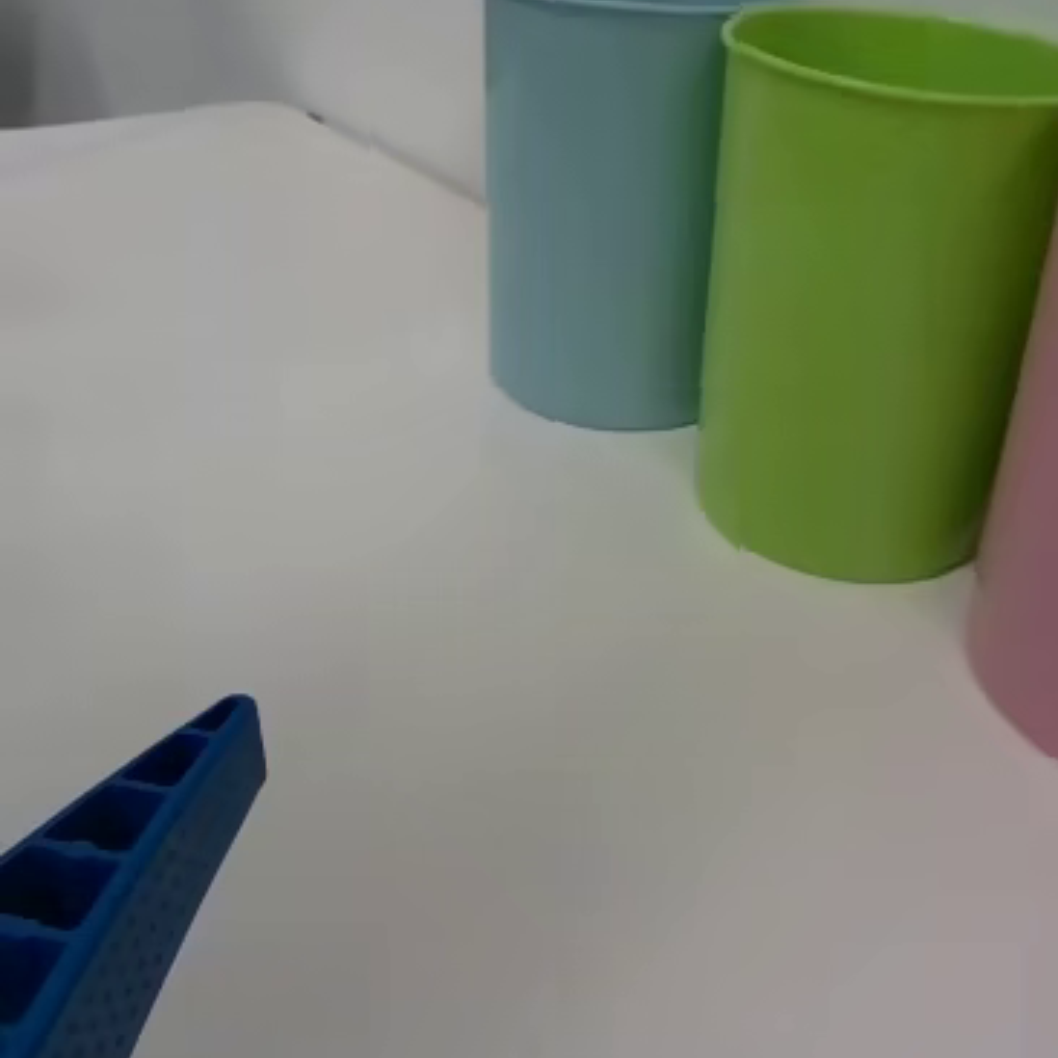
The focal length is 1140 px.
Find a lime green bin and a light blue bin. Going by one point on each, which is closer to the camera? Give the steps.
Lime green bin: pixel (880, 244), depth ≈ 43.8 cm
Light blue bin: pixel (605, 108), depth ≈ 52.9 cm
Depths: 43.8 < 52.9
Answer: lime green bin
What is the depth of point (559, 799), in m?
0.393
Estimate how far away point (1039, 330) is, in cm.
41.3
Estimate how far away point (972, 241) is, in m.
0.435
